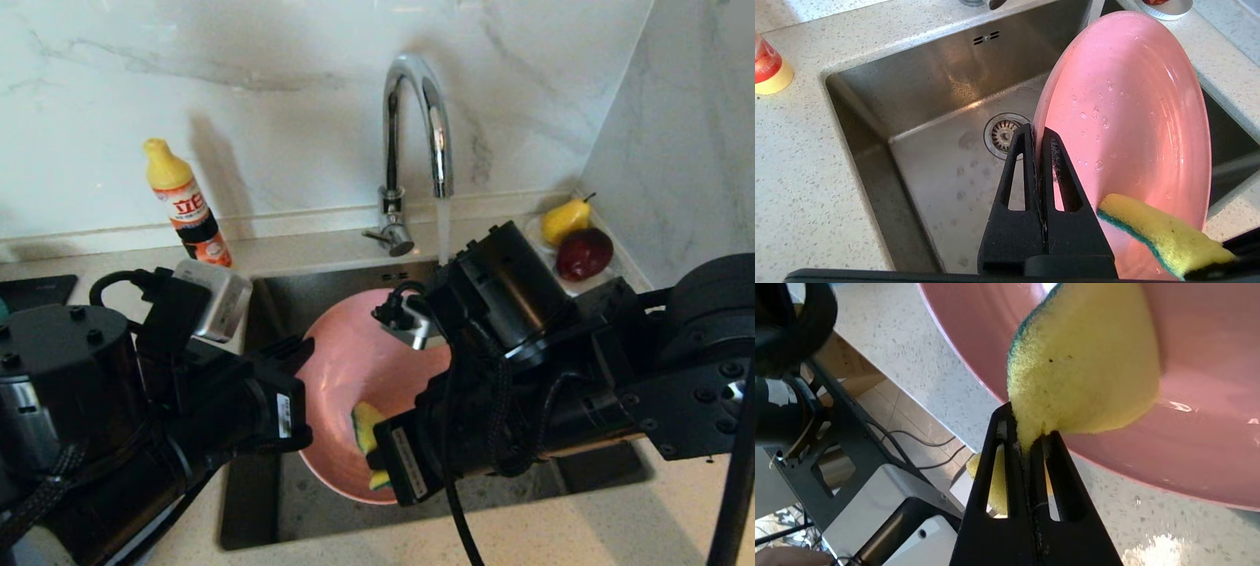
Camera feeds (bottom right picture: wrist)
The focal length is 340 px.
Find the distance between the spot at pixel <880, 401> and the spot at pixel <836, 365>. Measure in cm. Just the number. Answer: 34.0
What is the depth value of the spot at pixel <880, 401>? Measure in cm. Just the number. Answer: 168.9
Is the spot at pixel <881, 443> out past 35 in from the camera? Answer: No
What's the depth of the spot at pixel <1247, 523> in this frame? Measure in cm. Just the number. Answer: 21.9
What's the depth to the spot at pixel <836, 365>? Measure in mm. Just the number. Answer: 1381
